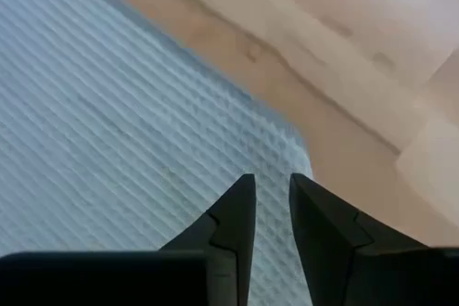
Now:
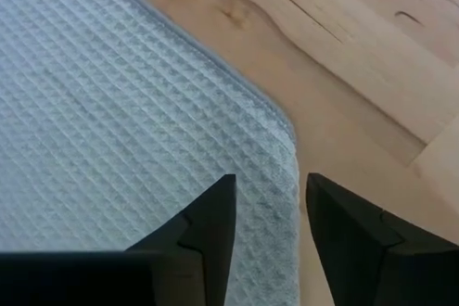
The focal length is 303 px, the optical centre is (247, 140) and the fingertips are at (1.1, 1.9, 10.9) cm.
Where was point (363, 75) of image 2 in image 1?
[354, 101]
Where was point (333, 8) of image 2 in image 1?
[329, 50]
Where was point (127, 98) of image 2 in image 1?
[161, 121]
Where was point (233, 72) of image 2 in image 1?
[254, 100]
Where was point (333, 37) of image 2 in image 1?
[330, 72]
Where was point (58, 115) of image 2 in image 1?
[94, 137]
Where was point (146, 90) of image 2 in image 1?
[178, 114]
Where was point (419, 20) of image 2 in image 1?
[391, 60]
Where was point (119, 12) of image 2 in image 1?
[149, 47]
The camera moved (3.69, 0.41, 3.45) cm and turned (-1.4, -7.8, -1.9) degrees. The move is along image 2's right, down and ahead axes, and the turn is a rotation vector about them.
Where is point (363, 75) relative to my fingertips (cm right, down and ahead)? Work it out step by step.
Match in image 1: (354, 101)
Lens distortion: small
Without the rotation = (354, 101) rotated by (1.4, 7.8, 1.9) degrees = (405, 95)
Shift in x = 405 - 363 = 42 px
Pixels from centre = 405 - 247 = 158 px
Depth = (focal length * move right - pixels from centre * move ahead) / shift = (303 * 3.69 - 158 * 3.45) / 42 = (1118.07 - 545.1) / 42 = 572.97 / 42 = 13.6 cm
Right of the camera = (x - centre x) * depth / focal length = (363 - 247) * 13.6 / 303 = 5.2 cm
Down from the camera = (y - centre y) * depth / focal length = (75 - 140) * 13.6 / 303 = -2.9 cm
From the fingertips = (right, down, depth) - fingertips = (5.2, -2.9, 13.6) - (1.1, 1.9, 10.9) = (4.1, -4.8, 2.7) cm
Between the fingers? no
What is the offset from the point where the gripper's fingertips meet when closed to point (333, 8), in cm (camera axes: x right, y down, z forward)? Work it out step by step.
Match in image 1: (329, 50)
Lens distortion: small
Without the rotation = (329, 50) rotated by (1.4, 7.8, 1.9) degrees = (379, 41)
Shift in x = 379 - 333 = 46 px
Pixels from centre = 379 - 247 = 132 px
Depth = (focal length * move right - pixels from centre * move ahead) / shift = (303 * 3.69 - 132 * 3.45) / 46 = (1118.07 - 455.4) / 46 = 662.67 / 46 = 14.4 cm
Right of the camera = (x - centre x) * depth / focal length = (333 - 247) * 14.4 / 303 = 4.1 cm
Down from the camera = (y - centre y) * depth / focal length = (8 - 140) * 14.4 / 303 = -6.3 cm
From the fingertips = (right, down, depth) - fingertips = (4.1, -6.3, 14.4) - (1.1, 1.9, 10.9) = (3.0, -8.2, 3.5) cm
Between the fingers? no
